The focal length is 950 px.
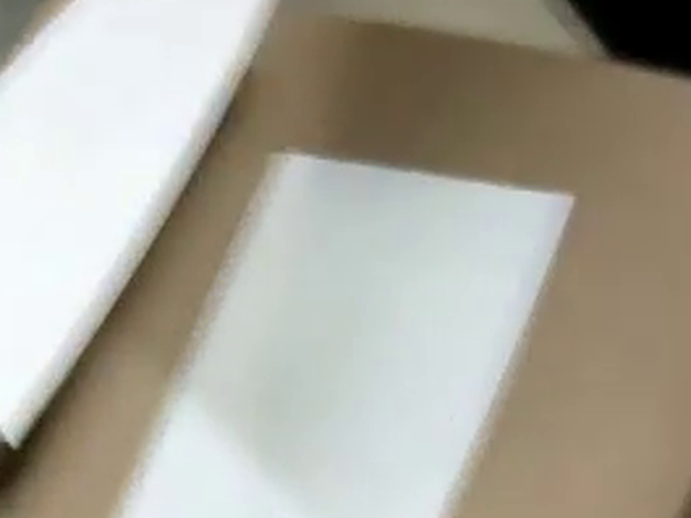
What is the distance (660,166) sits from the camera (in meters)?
0.450

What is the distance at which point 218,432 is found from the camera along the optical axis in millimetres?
546

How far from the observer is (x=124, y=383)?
613mm

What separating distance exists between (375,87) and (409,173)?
0.257ft

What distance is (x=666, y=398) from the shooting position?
1.313ft

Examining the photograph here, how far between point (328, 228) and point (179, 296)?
0.121 meters

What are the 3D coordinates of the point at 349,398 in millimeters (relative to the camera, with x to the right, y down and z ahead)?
(3, 74, 501)

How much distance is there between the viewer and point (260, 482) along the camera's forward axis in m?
0.511

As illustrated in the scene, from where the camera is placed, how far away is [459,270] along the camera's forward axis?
49.6cm

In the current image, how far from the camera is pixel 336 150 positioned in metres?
0.588

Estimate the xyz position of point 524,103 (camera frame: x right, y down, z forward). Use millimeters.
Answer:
(101, -87, 517)

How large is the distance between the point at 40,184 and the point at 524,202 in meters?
0.244

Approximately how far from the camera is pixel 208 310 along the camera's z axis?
0.596m

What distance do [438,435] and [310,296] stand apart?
129 mm

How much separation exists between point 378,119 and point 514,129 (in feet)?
0.321

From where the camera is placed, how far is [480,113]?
1.746ft

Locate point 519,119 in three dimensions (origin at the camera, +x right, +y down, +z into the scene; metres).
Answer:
(0.097, -0.077, 0.515)
